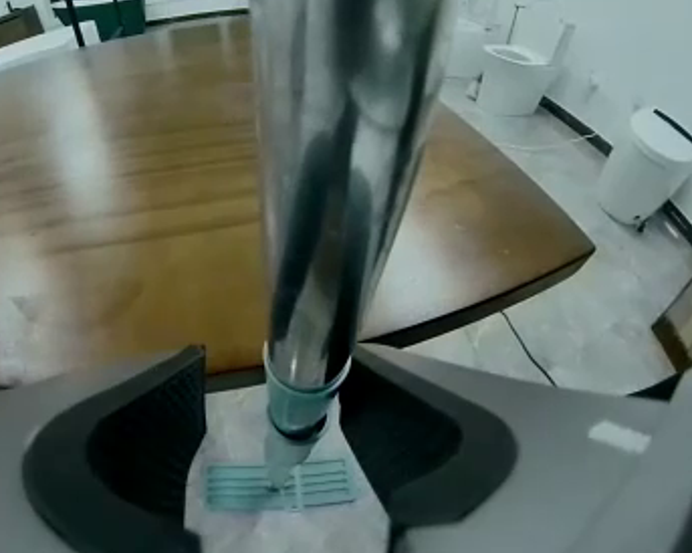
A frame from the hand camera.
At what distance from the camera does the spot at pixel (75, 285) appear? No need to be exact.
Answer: In camera coordinates, the spot at pixel (75, 285) has a depth of 11cm.
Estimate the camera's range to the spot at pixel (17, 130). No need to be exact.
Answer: The range from the camera to the spot at pixel (17, 130) is 16cm.
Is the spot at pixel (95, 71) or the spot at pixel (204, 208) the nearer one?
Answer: In the depth comparison of the spot at pixel (95, 71) and the spot at pixel (204, 208), the closer one is the spot at pixel (204, 208).
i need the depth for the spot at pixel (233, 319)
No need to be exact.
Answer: As far as I can tell, the spot at pixel (233, 319) is 12cm from the camera.
